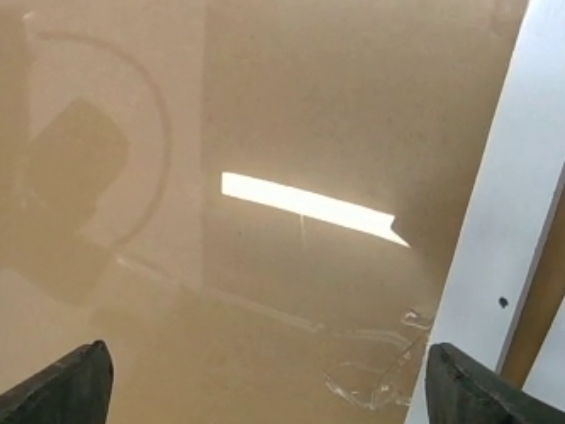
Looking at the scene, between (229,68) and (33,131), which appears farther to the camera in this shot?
(33,131)

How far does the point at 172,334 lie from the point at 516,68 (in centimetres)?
15.7

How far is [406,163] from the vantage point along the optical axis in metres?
0.198

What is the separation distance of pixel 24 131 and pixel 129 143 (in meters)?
0.060

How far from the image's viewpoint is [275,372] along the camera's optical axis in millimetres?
234

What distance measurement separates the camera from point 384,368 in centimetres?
21.2

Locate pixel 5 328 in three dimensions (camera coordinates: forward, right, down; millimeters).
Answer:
(313, -132, 55)

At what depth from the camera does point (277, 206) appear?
0.223m

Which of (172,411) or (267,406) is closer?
(267,406)

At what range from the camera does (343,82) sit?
204mm

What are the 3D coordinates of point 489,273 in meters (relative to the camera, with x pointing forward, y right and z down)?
(0.188, 0.059, 0.018)

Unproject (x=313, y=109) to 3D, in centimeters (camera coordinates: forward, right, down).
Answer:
(21.0, 1.0, -3.2)

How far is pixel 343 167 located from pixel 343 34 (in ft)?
0.128

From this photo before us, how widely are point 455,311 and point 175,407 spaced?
0.127 metres

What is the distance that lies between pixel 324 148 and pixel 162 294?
91 mm

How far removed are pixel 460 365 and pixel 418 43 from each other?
0.102m

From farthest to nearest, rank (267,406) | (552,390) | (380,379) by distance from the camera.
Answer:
(267,406)
(380,379)
(552,390)

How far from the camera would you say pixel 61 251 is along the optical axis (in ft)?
0.927

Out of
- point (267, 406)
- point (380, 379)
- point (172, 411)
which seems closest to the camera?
point (380, 379)

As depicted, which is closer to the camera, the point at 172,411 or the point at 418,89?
the point at 418,89

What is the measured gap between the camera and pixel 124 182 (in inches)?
10.05

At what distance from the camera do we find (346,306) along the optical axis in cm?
21.5

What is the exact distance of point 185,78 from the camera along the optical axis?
23.3 centimetres
